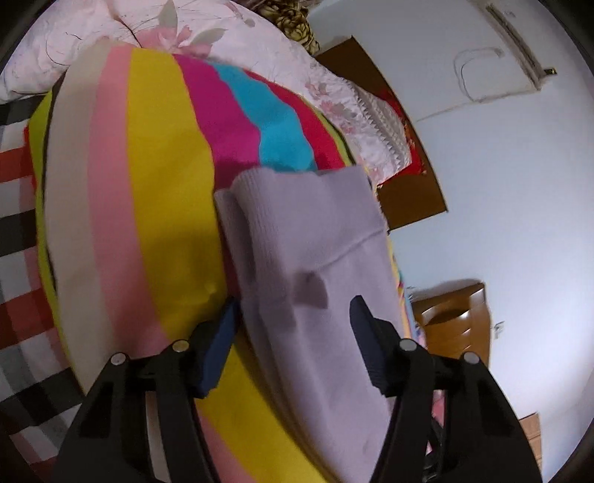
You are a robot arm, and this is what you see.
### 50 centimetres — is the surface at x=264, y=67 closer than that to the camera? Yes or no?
yes

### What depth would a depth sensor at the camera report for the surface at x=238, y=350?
10.3 centimetres or so.

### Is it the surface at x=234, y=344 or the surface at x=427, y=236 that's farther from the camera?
Probably the surface at x=427, y=236.

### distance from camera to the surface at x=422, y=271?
Somewhere near 148.3 centimetres.

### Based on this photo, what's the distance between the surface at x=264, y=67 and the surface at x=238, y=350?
44.8 centimetres or so.

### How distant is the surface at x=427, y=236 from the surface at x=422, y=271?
roughly 26.8 centimetres

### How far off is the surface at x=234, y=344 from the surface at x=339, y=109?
That's roughly 113.4 centimetres.

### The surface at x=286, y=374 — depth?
It's 10.2 centimetres away.

